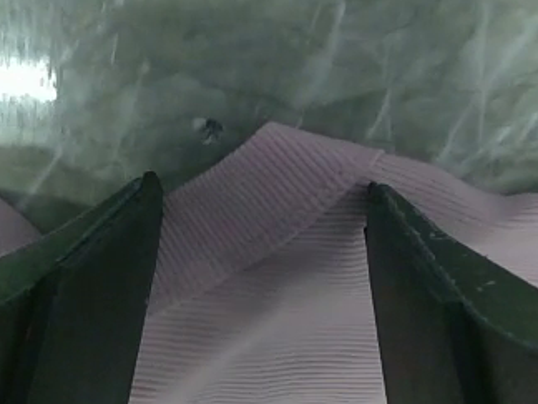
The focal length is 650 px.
The pink cloth seen at [258, 403] closer than 0.038 m to the fingertips?
nope
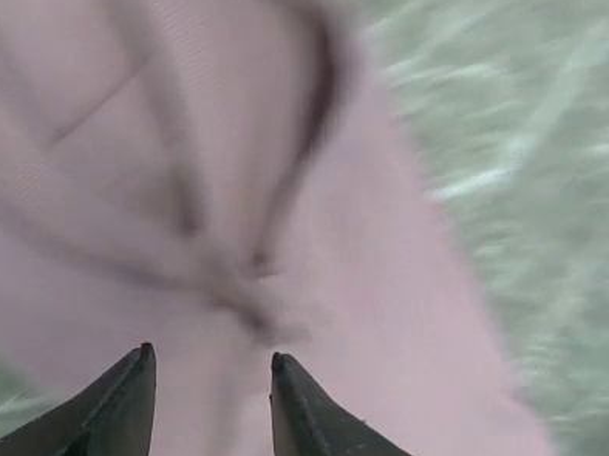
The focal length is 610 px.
The pink cloth seen at [105, 144] closer than 0.04 m to the fingertips?
nope
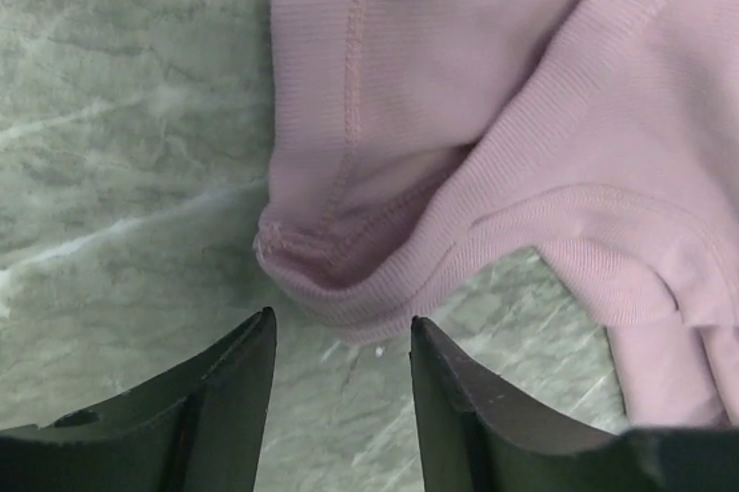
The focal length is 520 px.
The ribbed pink cloth seen at [575, 100] closer than 0.06 m to the fingertips?
nope
